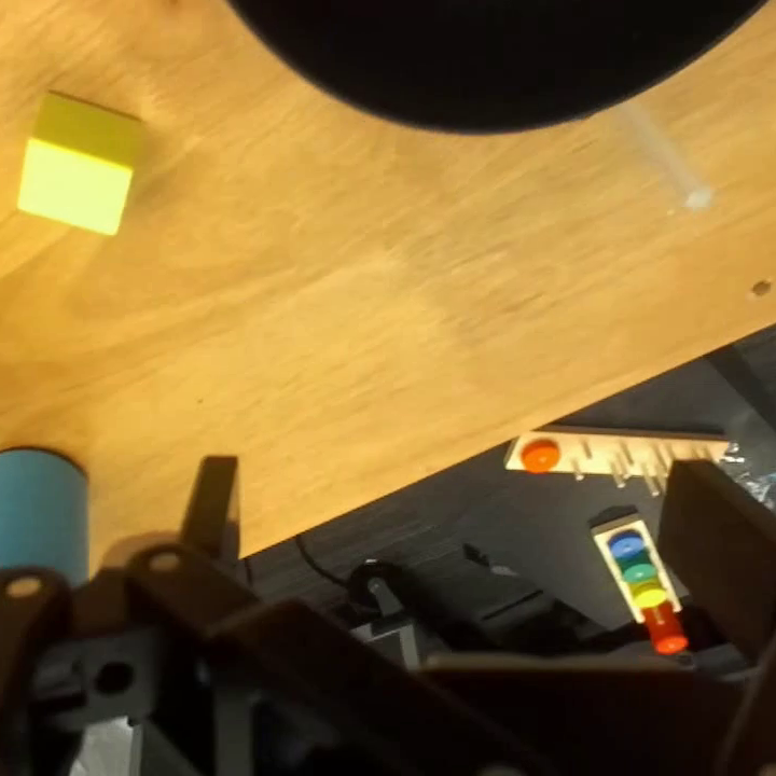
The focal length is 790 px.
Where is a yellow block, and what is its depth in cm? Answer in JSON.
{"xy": [83, 143], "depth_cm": 27.1}
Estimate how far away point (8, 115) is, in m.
0.284
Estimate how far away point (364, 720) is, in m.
0.077
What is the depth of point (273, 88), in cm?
28.4
